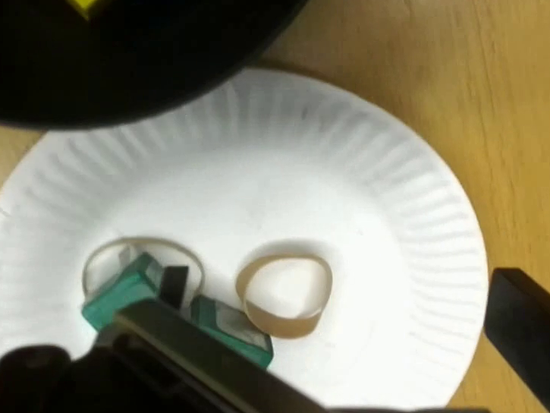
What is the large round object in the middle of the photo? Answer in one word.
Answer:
Plate
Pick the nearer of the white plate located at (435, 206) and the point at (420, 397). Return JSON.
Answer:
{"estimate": "white plate located at (435, 206)"}
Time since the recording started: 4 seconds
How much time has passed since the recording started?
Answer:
4 seconds have passed since the recording started.
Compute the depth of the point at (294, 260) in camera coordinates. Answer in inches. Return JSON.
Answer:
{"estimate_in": 10.1}
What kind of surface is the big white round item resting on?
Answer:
It is resting on a wooden surface.
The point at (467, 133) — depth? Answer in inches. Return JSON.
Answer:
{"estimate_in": 9.8}
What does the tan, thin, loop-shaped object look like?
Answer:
It looks like a rubber band.
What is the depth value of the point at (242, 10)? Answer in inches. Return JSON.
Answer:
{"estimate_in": 7.7}
